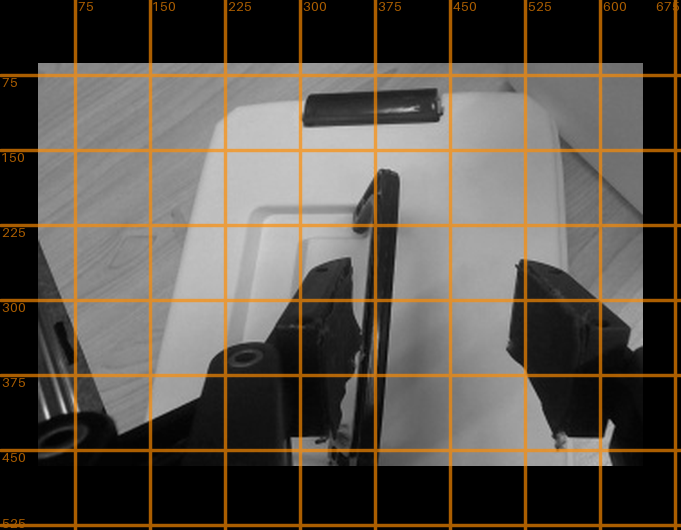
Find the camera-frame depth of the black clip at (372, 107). 19.0 cm
